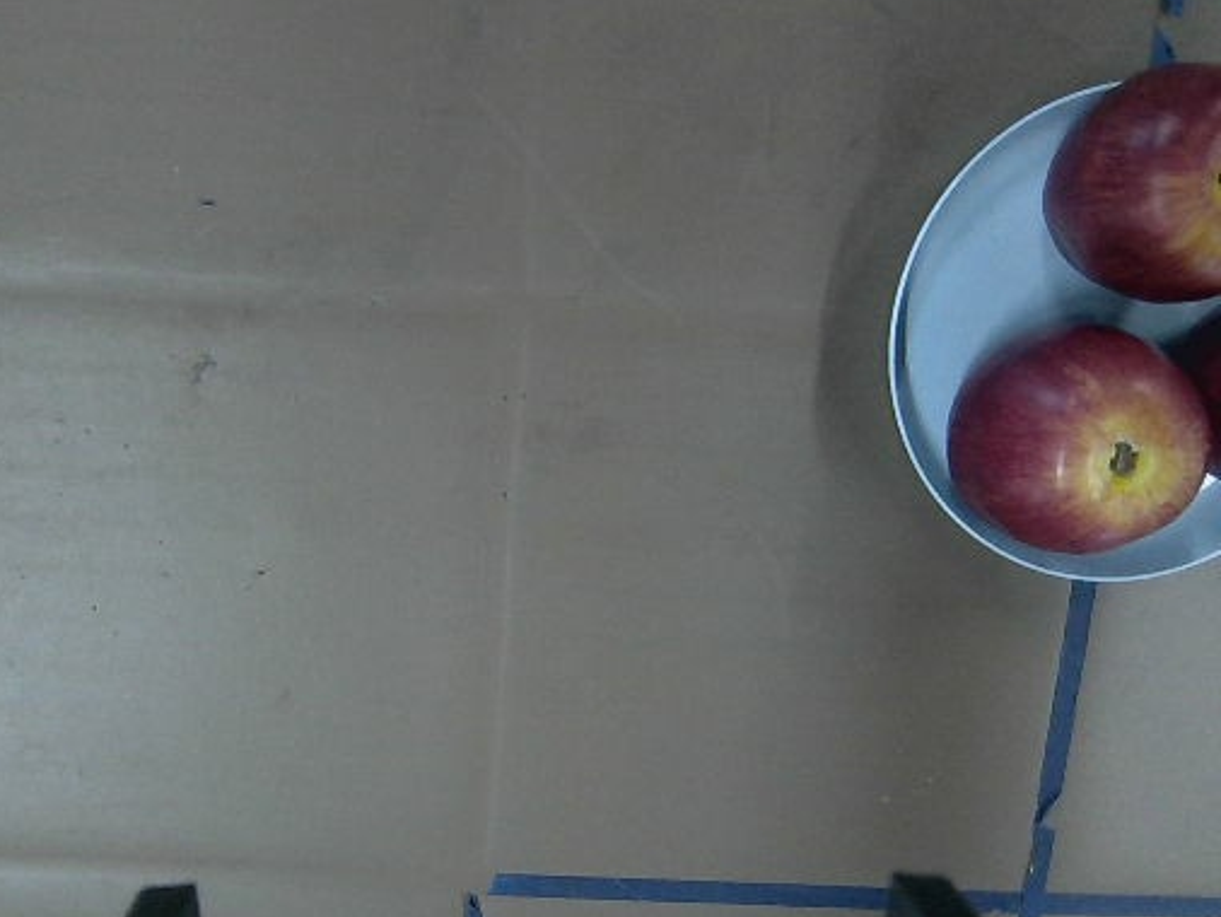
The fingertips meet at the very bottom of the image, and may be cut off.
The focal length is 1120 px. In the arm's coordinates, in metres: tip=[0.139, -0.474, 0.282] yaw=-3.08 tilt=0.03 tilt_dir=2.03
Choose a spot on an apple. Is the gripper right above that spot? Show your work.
Apple: at (1079, 430)
Going straight down, the gripper lands at: (479, 565)
Offset right in the image ~ 0.195 m
Offset up in the image ~ 0.055 m
Image right, in the arm's axes = (cos(yaw), sin(yaw)) = (cos(-3.08), sin(-3.08)) = (-0.998, -0.062)
Image up, in the arm's axes = (-sin(yaw), cos(yaw)) = (0.062, -0.998)
Move = offset right * image right + offset up * image up = 0.195 * (-0.998, -0.062) + 0.055 * (0.062, -0.998) = (-0.191, -0.067) m
New position = tip + move = (0.139, -0.474) + (-0.191, -0.067) = (-0.052, -0.541) m
Length of the move = sqrt((-0.191)**2 + (-0.067)**2) = 0.202 m
Lined up (within 0.02 m)? 0.202 >= 0.02, so no
